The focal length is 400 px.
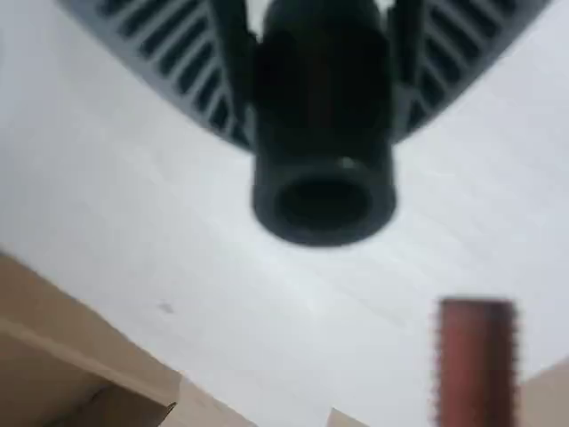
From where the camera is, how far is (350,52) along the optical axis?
0.248ft

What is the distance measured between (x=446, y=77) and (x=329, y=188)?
0.031 metres

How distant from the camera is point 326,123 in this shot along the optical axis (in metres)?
0.070

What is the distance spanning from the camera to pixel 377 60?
3.04 inches

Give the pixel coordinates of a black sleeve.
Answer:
(322,178)

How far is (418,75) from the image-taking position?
0.068 m

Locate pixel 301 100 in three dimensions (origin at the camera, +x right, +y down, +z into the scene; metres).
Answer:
(0.001, -0.020, 0.072)

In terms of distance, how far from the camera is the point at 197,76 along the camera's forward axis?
69 mm

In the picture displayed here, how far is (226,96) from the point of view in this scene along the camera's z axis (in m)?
0.076

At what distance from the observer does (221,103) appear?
78mm

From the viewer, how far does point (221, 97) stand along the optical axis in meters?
0.076

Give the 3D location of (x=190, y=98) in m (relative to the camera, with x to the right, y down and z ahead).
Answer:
(-0.018, -0.020, 0.070)
